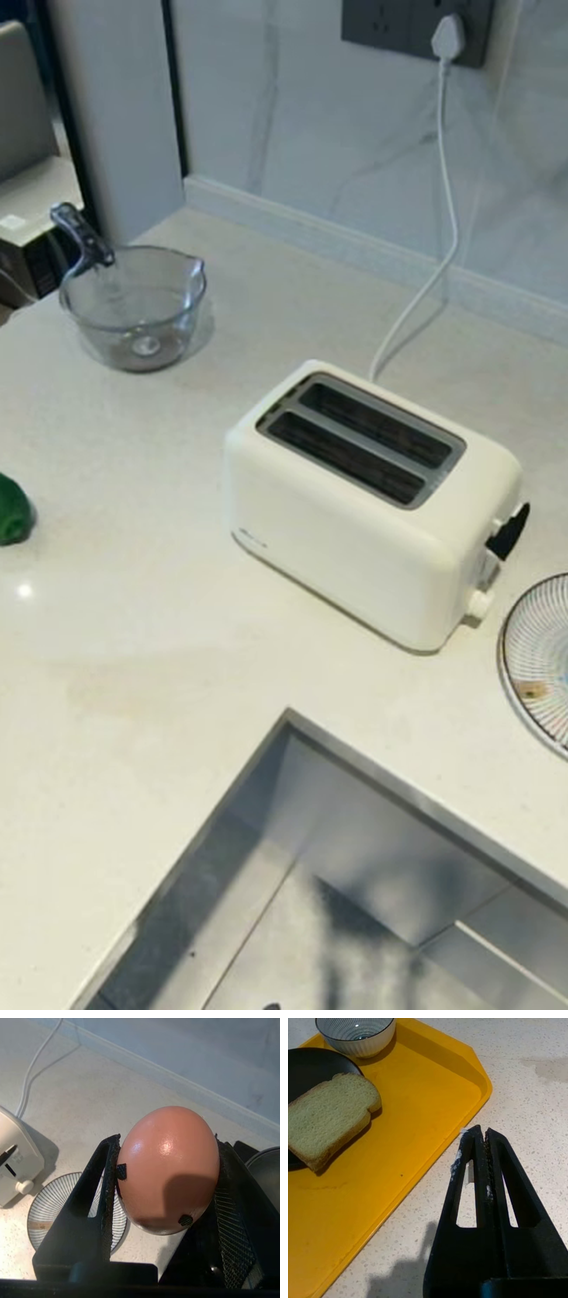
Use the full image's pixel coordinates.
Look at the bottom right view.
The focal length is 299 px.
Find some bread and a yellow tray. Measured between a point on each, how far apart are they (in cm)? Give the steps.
Bread: pixel (324, 1116), depth ~ 37.5 cm
Yellow tray: pixel (437, 1082), depth ~ 45.3 cm
Gap in the image plane ~ 15.0 cm
Depth gap = 45.3 - 37.5 = 7.8 cm
Distance = sqrt(gap in the image plane**2 + depth gap**2) = sqrt(15.0**2 + 7.8**2) = 16.9 cm
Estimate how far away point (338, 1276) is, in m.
0.313
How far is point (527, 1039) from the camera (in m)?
0.506
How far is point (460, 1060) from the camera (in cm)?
44.8
